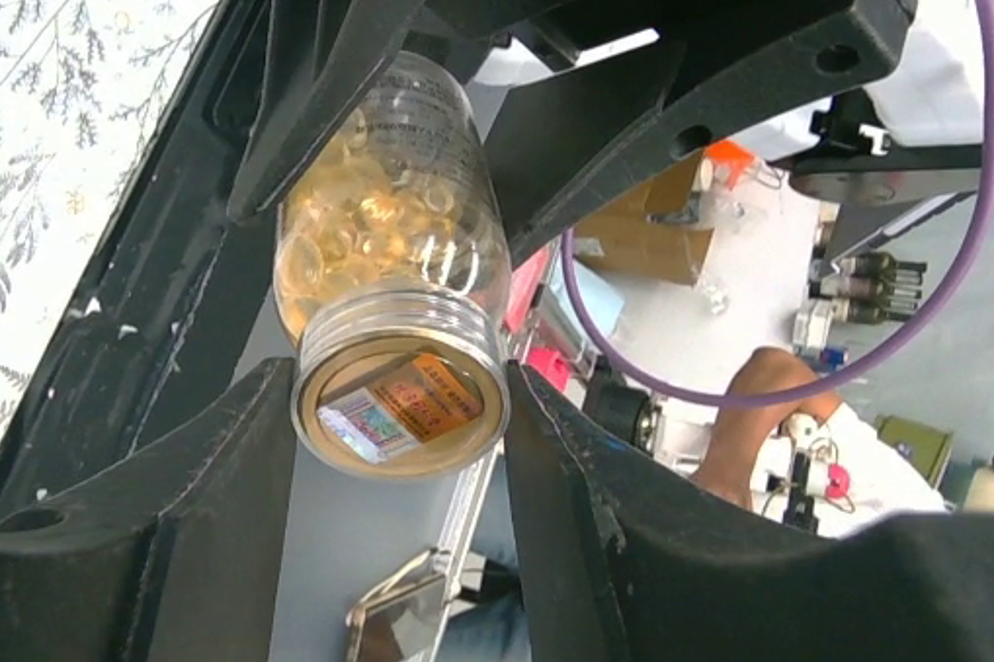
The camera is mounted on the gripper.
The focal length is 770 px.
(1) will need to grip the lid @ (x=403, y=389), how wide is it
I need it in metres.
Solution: 0.036
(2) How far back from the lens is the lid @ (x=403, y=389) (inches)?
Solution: 5.2
